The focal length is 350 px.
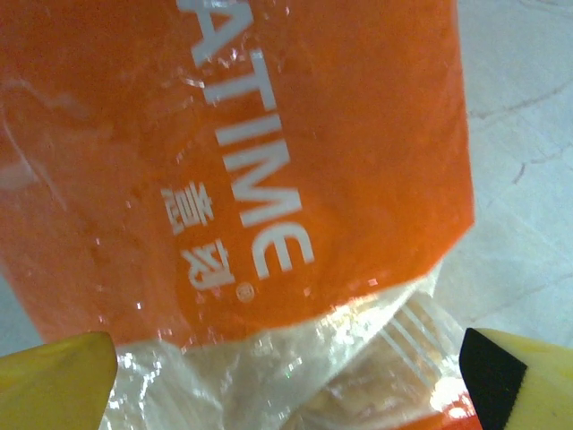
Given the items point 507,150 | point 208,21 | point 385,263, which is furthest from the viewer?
point 507,150

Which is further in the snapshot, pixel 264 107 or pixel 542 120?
pixel 542 120

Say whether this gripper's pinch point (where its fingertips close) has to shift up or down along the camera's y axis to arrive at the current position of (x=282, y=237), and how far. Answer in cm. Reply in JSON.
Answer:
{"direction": "up", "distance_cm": 3.0}

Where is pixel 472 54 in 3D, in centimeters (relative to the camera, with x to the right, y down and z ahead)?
(7.5, -6.4, 13.8)

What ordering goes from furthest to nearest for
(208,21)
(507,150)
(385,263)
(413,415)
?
(507,150)
(413,415)
(385,263)
(208,21)

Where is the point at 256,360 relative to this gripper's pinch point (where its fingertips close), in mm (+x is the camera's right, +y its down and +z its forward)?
(-9, 9, 14)

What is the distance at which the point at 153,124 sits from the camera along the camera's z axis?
8.2cm

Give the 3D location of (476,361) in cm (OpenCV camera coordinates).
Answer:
(4.8, 3.6, 8.6)

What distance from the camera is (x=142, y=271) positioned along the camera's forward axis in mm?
96

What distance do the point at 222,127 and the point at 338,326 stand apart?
2.63 inches

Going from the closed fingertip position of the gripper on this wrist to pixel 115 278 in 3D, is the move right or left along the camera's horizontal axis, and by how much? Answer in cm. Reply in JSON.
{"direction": "left", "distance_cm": 4.9}

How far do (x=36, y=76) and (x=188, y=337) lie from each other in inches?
3.04

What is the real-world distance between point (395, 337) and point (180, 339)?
7.3 cm

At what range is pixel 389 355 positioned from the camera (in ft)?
0.410

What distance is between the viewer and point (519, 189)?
0.152 metres

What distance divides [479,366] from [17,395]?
0.098 meters

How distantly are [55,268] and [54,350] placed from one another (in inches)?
1.36

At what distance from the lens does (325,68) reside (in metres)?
0.081

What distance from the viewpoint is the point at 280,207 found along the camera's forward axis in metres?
0.086

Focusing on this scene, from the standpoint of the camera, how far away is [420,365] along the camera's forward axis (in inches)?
4.95

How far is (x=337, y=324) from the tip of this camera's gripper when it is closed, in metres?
0.020

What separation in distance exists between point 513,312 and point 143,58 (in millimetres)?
184

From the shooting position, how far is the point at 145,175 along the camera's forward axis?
8.5cm

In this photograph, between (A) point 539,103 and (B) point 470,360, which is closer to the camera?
(B) point 470,360

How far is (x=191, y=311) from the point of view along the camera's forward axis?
0.097 m

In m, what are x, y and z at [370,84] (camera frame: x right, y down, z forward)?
(0.021, -0.031, 0.084)

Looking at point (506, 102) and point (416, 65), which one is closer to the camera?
point (416, 65)
